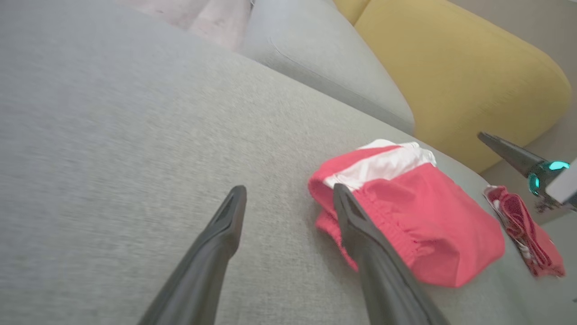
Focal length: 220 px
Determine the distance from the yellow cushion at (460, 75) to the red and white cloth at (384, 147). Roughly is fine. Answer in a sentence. Taking depth into account, the yellow cushion at (460, 75) and the red and white cloth at (384, 147) are 66cm apart.
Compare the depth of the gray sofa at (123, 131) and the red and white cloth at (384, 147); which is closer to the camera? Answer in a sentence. Of the gray sofa at (123, 131) and the red and white cloth at (384, 147), the shallower in depth is the gray sofa.
